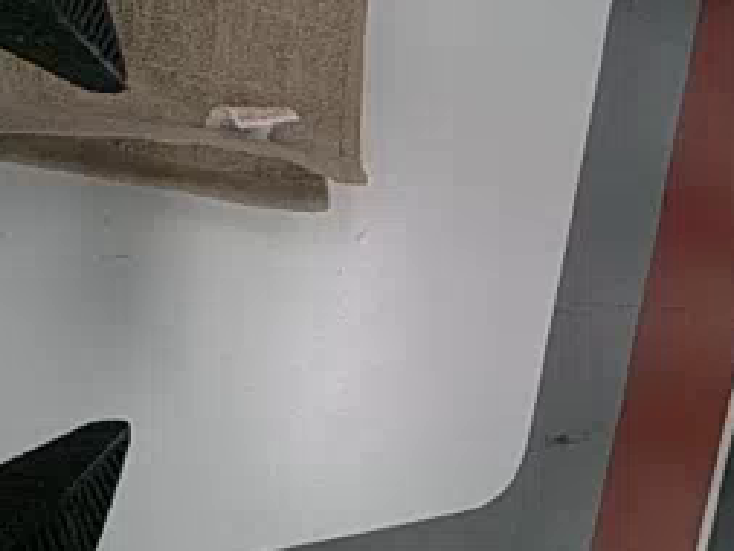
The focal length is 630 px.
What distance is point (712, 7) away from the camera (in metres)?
1.95

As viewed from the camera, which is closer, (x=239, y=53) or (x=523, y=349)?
(x=239, y=53)

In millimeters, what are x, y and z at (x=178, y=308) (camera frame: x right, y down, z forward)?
(-78, 14, 264)

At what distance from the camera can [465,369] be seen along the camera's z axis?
1.206 ft

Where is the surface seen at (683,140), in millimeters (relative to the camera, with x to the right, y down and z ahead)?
(1020, -435, 1987)

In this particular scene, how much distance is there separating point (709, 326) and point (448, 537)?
4.496 feet

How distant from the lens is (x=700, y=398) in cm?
240.6

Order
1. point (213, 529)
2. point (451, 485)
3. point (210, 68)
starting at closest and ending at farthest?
point (210, 68)
point (213, 529)
point (451, 485)

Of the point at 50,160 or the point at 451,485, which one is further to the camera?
the point at 451,485

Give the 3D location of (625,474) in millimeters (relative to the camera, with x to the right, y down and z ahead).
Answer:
(884, 680, 2154)

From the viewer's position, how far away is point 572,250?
1.74 metres

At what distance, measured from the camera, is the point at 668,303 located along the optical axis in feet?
6.97

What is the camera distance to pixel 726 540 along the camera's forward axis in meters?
2.84

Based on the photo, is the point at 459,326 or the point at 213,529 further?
the point at 459,326

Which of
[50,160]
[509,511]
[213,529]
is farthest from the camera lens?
[509,511]

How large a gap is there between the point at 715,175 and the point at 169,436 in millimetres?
2335

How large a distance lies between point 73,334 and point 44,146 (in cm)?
7.1

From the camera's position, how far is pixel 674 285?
2.12 metres

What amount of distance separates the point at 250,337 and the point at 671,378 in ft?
7.49

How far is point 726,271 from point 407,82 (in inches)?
96.32

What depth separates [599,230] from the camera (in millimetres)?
1799

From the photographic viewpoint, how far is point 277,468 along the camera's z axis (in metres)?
0.31

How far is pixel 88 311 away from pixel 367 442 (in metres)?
0.16
